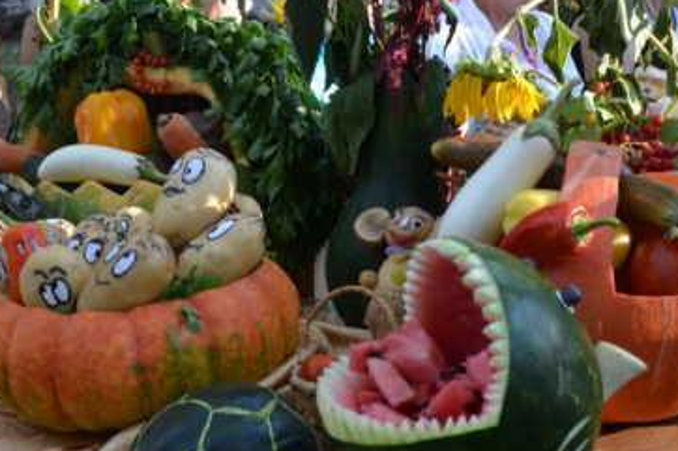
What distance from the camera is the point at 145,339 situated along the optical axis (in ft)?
5.39

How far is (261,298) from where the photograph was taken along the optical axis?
1747 mm

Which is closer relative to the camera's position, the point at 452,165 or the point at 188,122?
the point at 452,165

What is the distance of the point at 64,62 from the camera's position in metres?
2.43

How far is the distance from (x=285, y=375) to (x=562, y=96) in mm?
565

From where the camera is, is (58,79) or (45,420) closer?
(45,420)

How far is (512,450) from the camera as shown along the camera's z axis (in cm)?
127

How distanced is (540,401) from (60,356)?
0.68m

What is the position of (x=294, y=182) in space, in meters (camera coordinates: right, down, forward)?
(-0.08, -0.08, 2.26)

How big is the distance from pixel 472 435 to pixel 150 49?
1364mm

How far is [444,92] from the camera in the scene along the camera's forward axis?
208cm

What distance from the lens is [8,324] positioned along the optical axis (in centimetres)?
168

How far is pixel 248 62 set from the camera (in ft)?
7.45

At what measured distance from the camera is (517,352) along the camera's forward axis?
1.28 metres

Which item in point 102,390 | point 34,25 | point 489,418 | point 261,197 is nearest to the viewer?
point 489,418

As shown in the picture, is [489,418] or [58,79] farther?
[58,79]

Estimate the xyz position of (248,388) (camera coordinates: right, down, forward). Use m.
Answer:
(-0.12, 0.21, 1.56)

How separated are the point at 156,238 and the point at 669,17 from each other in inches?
37.8

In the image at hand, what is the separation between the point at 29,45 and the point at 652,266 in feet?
6.65

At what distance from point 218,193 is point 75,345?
32 centimetres

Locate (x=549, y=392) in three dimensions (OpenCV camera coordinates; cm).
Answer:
(22, 17, 128)

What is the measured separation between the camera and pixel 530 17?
6.85 feet

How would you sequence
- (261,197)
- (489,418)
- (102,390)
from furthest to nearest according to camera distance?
(261,197)
(102,390)
(489,418)
